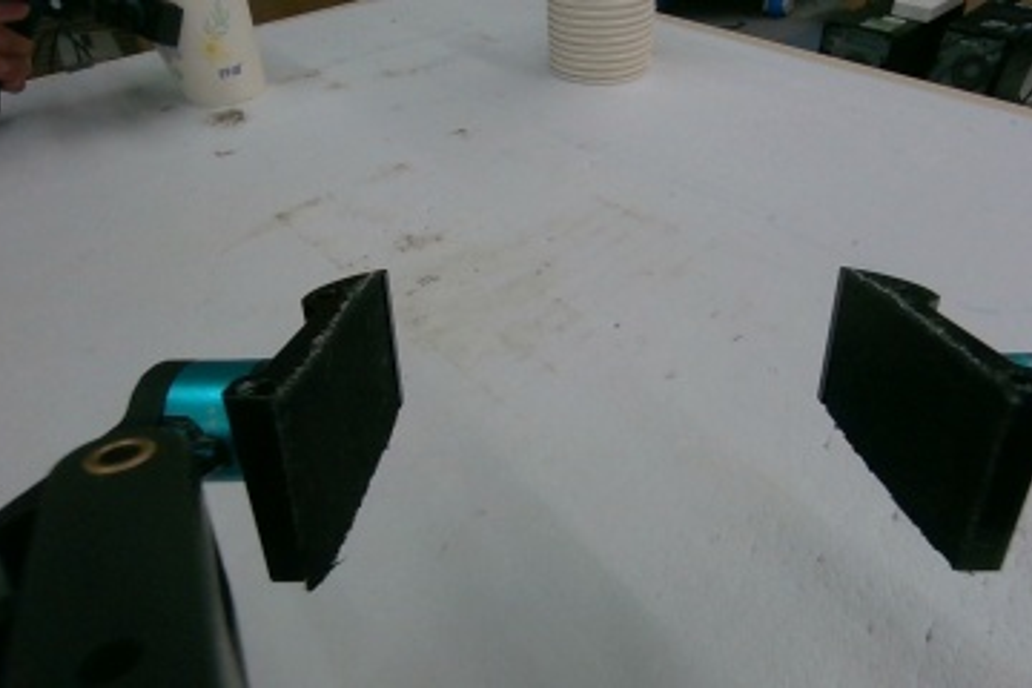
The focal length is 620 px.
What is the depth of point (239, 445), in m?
0.073
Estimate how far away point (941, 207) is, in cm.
28.9
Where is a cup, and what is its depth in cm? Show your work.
Location: (213, 64)
Edge pixels: (164, 61), (256, 41)
Size in pixels = sqrt((256 - 164)^2 + (61 - 41)^2) = 94 px
Real size: about 5.7 cm
Depth = focal length * real size / size in pixels = 620 * 5.7 / 94 = 37.6 cm
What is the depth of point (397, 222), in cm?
29.5
